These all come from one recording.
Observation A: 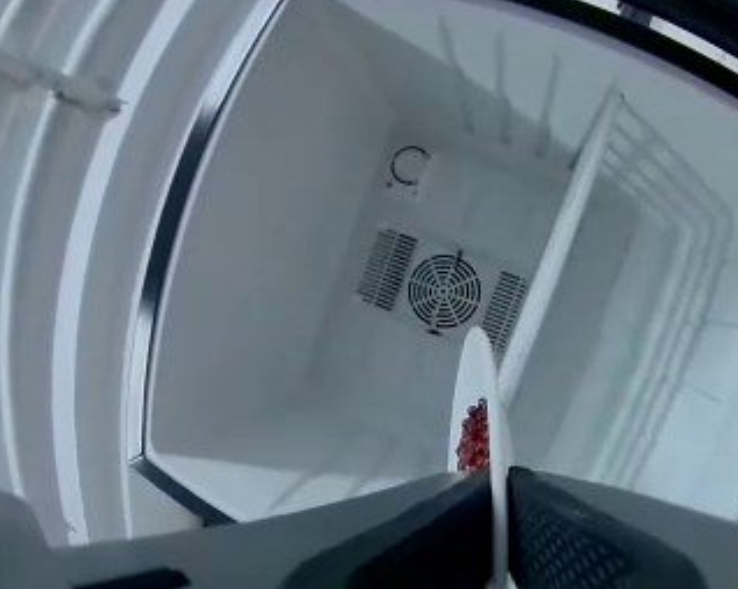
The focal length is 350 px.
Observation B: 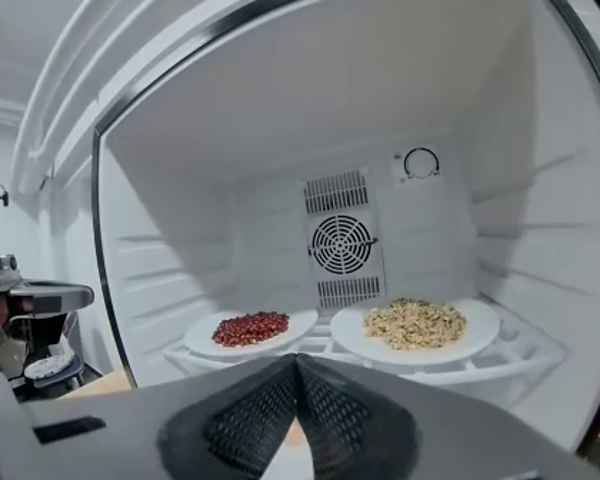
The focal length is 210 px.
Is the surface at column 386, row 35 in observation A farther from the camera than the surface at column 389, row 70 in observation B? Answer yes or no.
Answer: yes
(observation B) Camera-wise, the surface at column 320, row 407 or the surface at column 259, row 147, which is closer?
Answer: the surface at column 320, row 407
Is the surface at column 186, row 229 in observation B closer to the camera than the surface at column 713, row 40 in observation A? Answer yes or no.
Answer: no
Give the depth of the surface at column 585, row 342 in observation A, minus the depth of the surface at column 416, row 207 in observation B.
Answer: 71 mm
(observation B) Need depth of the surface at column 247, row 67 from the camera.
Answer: 133 mm
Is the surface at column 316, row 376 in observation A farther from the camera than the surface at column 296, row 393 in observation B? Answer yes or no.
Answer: yes
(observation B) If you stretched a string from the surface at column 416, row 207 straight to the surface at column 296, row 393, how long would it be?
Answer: 257 mm
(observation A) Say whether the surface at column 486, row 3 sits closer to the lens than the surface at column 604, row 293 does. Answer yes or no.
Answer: yes
